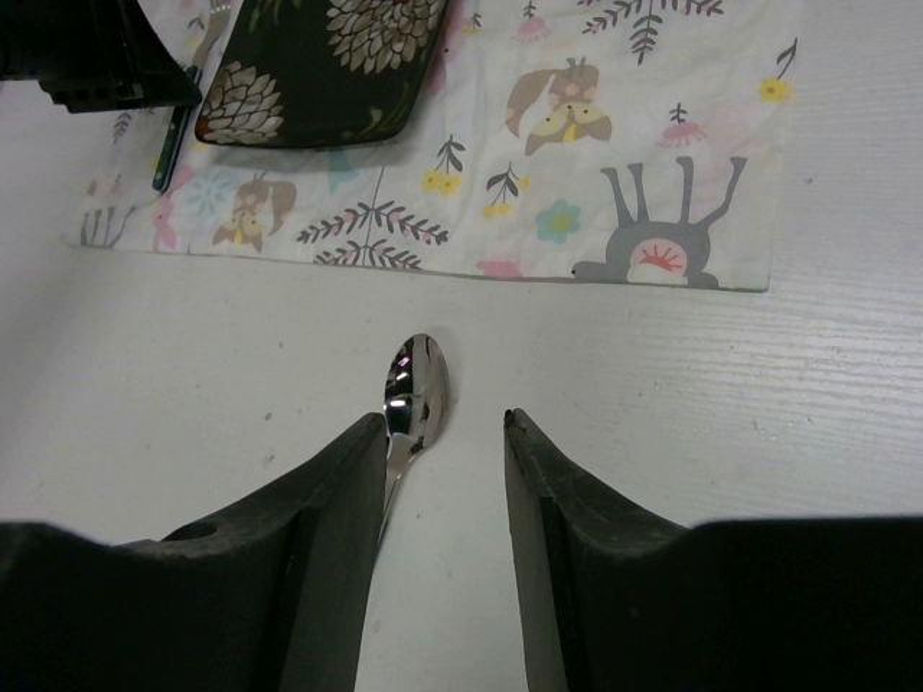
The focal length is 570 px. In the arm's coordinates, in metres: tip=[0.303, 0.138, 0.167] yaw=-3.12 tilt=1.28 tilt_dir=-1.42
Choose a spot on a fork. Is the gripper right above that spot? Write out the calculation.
Fork: at (165, 159)
Spot straight below the gripper: (575, 491)
Offset right in the picture ~ -0.312 m
Offset up in the picture ~ 0.284 m
Picture right, in the arm's axes = (cos(yaw), sin(yaw)) = (cos(-3.12), sin(-3.12)) = (-1.000, -0.022)
Picture up, in the arm's axes = (-sin(yaw), cos(yaw)) = (0.022, -1.000)
Move = offset right * picture right + offset up * picture up = -0.312 * (-1.000, -0.022) + 0.284 * (0.022, -1.000) = (0.318, -0.277) m
Target = tip + move = (0.303, 0.138) + (0.318, -0.277) = (0.621, -0.139) m
Length of the move = sqrt(0.318**2 + (-0.277)**2) = 0.422 m
Lined up (within 0.02 m)? 0.422 >= 0.02, so no
